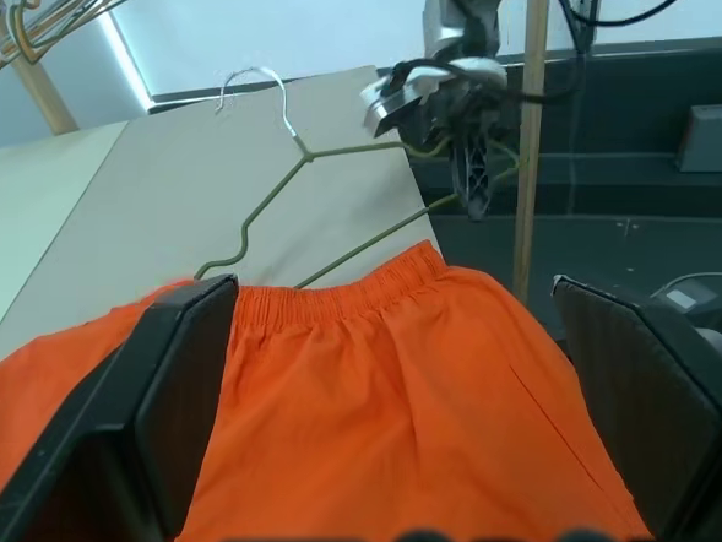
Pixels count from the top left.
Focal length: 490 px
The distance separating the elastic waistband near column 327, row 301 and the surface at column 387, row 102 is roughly 0.159 m.
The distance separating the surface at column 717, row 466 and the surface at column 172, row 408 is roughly 0.073 m.
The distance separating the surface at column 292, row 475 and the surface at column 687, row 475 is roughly 0.233 m.
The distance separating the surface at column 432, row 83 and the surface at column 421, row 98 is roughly 0.014 m.
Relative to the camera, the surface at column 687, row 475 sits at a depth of 0.067 m.
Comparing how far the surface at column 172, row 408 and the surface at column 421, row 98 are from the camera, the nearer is the surface at column 172, row 408.
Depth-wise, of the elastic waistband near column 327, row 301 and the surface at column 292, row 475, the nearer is the surface at column 292, row 475.
